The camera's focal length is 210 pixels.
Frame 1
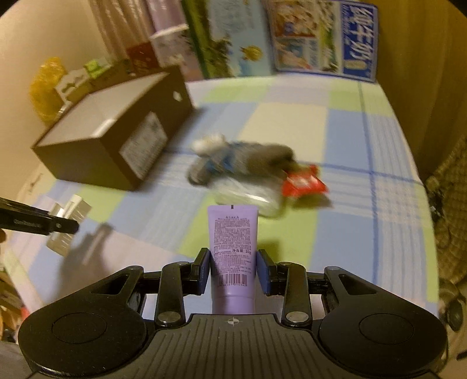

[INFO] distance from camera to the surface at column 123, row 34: 1272 millimeters
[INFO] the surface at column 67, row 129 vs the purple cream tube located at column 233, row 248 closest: The purple cream tube located at column 233, row 248
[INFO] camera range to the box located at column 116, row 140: 268 millimeters
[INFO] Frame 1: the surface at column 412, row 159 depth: 258 millimeters
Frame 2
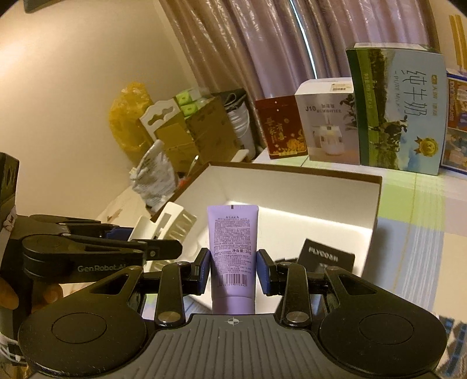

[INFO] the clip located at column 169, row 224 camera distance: 194 millimeters
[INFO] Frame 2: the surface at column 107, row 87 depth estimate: 1215 millimeters
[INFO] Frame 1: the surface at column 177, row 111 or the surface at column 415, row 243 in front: The surface at column 415, row 243
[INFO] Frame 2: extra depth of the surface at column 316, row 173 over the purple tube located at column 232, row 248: 176 millimeters
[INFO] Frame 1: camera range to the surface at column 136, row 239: 270 millimeters
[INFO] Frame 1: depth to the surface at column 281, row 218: 250 millimeters
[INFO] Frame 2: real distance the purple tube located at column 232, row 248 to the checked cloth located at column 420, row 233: 344 millimeters
